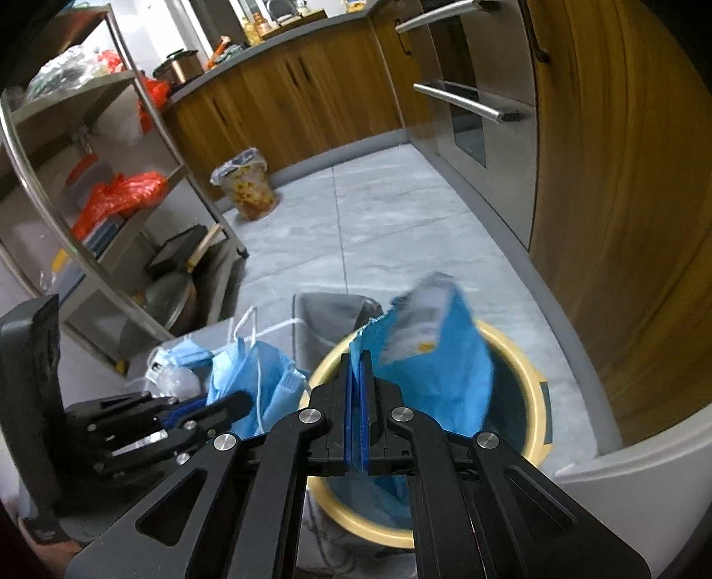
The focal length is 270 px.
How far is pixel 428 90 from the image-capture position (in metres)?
0.57

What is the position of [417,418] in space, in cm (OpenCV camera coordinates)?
(1.9, 3.8, 7.6)

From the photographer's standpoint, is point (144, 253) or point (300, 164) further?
point (300, 164)

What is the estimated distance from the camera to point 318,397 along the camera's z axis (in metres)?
0.09

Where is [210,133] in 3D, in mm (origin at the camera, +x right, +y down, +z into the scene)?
(-767, -844, 1106)

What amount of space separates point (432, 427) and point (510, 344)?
230 mm

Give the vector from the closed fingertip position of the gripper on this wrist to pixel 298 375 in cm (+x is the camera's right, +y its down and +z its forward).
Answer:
(-3.7, 1.4, 3.3)

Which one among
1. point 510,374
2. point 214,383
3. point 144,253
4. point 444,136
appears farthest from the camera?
point 144,253

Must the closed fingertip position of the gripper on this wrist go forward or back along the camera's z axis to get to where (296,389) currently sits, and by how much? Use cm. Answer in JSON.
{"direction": "forward", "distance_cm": 3.1}

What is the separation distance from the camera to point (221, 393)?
0.15m

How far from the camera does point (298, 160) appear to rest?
1.32 metres

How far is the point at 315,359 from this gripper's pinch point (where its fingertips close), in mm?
276

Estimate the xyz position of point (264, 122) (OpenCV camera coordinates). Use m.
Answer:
(-0.466, -0.866, 1.132)

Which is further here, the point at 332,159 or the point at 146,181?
the point at 332,159

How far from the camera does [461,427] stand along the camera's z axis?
6.15 inches

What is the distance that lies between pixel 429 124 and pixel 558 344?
0.85 m

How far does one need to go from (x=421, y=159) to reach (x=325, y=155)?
51.3 centimetres

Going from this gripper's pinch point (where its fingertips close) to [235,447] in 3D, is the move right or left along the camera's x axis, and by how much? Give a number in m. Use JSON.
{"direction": "left", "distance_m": 0.035}

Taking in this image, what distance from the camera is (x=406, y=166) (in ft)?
3.74

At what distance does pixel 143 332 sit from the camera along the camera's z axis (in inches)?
22.42

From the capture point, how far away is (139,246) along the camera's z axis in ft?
2.83

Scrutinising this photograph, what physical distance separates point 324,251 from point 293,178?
747 mm

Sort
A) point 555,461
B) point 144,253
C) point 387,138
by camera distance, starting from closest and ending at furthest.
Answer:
1. point 555,461
2. point 144,253
3. point 387,138

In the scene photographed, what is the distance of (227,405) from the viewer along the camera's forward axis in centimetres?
14.0

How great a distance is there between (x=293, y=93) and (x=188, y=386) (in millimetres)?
1314

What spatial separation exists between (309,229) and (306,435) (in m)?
1.01
